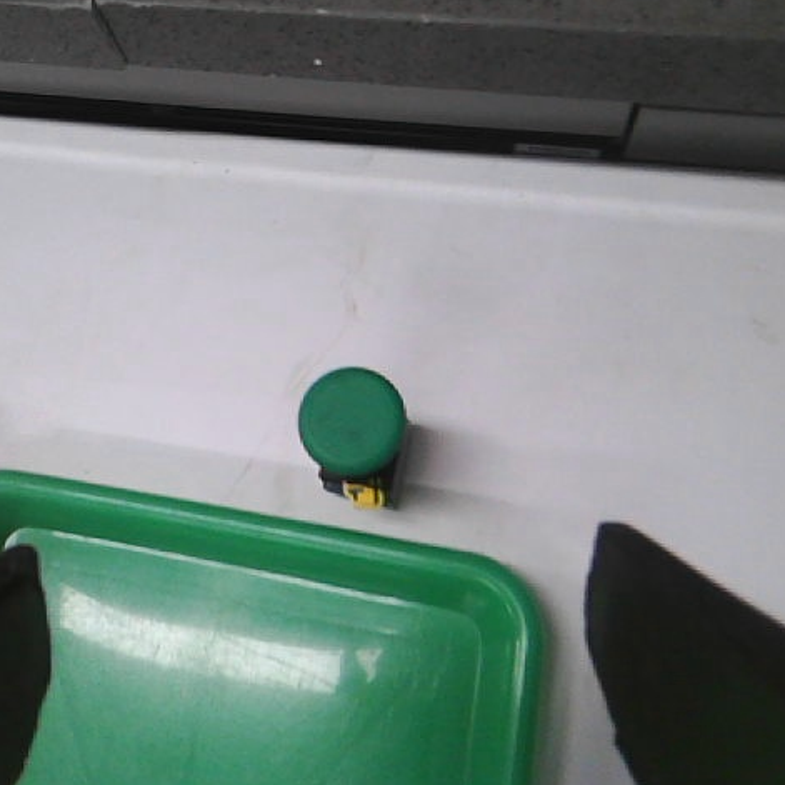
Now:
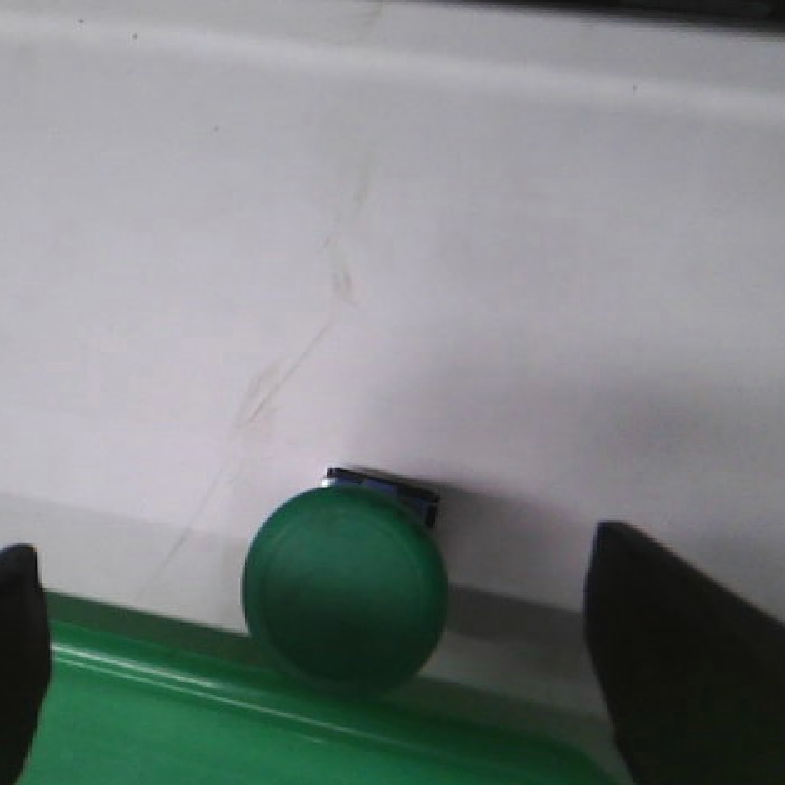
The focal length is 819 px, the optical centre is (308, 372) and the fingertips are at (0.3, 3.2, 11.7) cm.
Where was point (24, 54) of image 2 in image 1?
[157, 182]
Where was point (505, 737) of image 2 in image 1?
[450, 547]
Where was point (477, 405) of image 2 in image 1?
[437, 377]
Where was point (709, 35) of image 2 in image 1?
[564, 168]
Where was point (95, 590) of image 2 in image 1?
[191, 497]
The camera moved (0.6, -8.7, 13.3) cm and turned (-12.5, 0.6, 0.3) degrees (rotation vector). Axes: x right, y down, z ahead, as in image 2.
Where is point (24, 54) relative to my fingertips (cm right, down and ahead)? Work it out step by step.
Same point in image 1: (157, 182)
Lens distortion: small
With the camera's turn undone = (157, 182) rotated by (12.5, -0.6, -0.3) degrees = (134, -19)
Parallax in x = 134 − 24 = 110 px
Pixels from centre = 134 − 308 = -174 px
Depth = (focal length × move right − pixels from centre × move ahead) / parallax = (819 × 0.6 − (-174) × 13.3) / 110 = (491.4 − (-2314.2)) / 110 = 2805.6 / 110 = 25.5 cm
Right of the camera = (x − centre x) × depth / focal length = (24 − 308) × 25.5 / 819 = -8.8 cm
Down from the camera = (y − centre y) × depth / focal length = (54 − 372) × 25.5 / 819 = -9.9 cm
Offset = (right, down, depth) − fingertips = (-8.8, -9.9, 25.5) − (0.3, 3.2, 11.7) = (-9.1, -13.1, 13.8) cm
Between the fingers? no
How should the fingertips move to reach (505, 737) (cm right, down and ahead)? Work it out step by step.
Same point in image 1: (450, 547)
Lens distortion: small
With the camera's turn undone = (450, 547) rotated by (12.5, -0.6, -0.3) degrees = (439, 365)
Parallax in y = 365 − 737 = -372 px
Pixels from centre = 365 − 372 = -7 px
Depth = (focal length × move down − pixels from centre × move ahead) / parallax = (819 × (-8.7) − (-7) × 13.3) / (-372) = (-7125.3 − (-93.1)) / (-372) = -7032.2 / (-372) = 18.9 cm
Right of the camera = (x − centre x) × depth / focal length = (505 − 308) × 18.9 / 819 = 4.5 cm
Down from the camera = (y − centre y) × depth / focal length = (737 − 372) × 18.9 / 819 = 8.4 cm
Offset = (right, down, depth) − fingertips = (4.5, 8.4, 18.9) − (0.3, 3.2, 11.7) = (4.2, 5.2, 7.2) cm
Between the fingers? no
